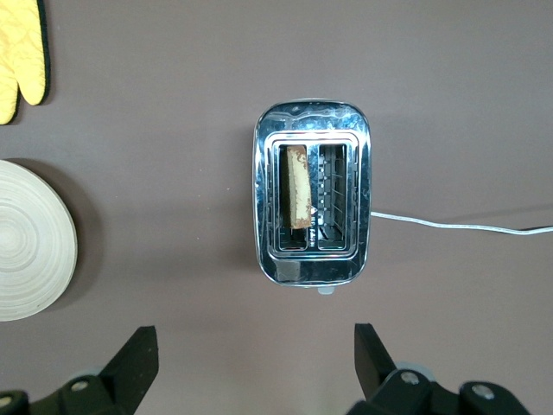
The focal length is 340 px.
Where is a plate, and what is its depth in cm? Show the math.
Location: (37, 228)
Opposite edges: (38, 176), (38, 311)
Size in pixels = 311 − 176 = 135 px
True size ≈ 25.0 cm
Depth = focal length × true size / size in pixels = 340 × 25.0 / 135 = 63.0 cm
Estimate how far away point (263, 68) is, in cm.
58.7
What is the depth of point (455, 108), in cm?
59.3
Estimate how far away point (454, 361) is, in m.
0.67
